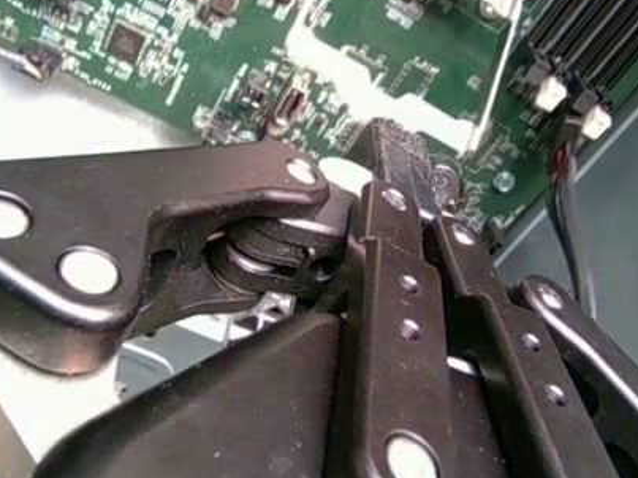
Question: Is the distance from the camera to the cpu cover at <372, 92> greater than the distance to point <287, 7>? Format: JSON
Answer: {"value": false}

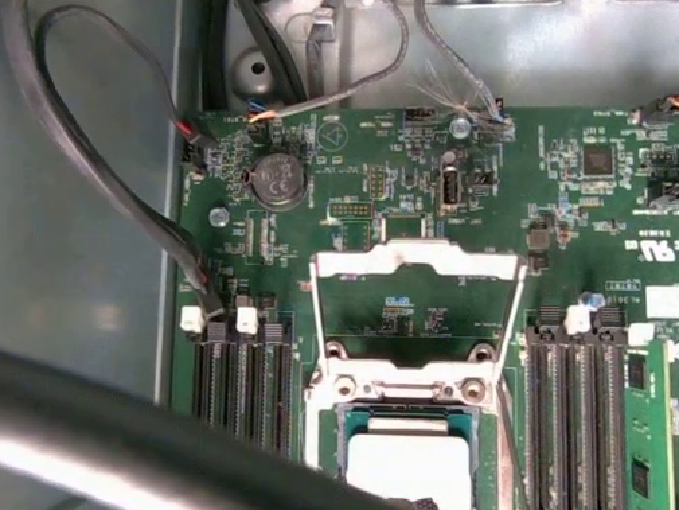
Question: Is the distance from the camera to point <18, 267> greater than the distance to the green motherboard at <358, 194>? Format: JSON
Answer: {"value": false}

